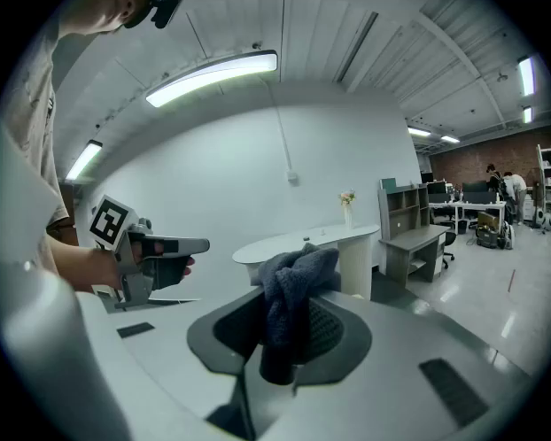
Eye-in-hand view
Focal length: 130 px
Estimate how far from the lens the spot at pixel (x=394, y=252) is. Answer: ~1.22m
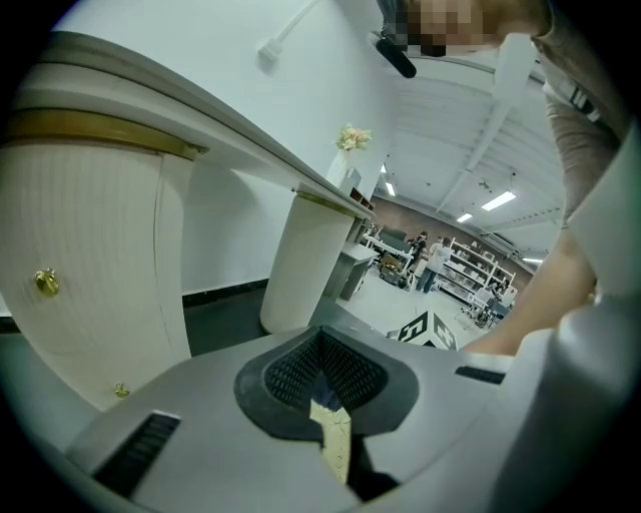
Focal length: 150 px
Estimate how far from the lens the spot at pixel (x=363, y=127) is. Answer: ~1.15m
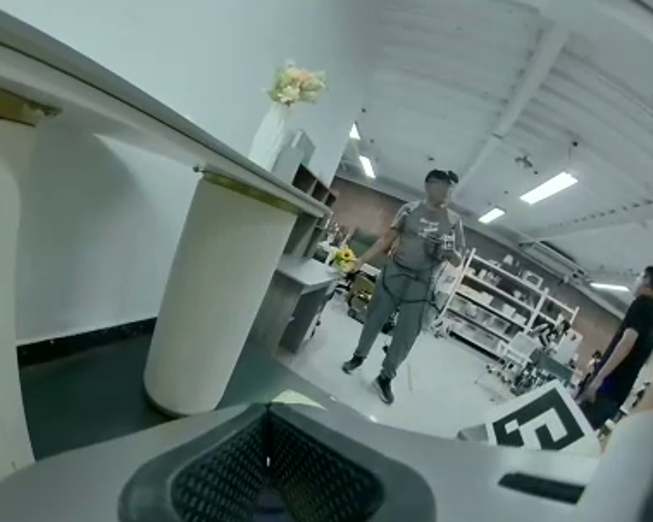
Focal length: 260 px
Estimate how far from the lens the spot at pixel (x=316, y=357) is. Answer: ~2.18m
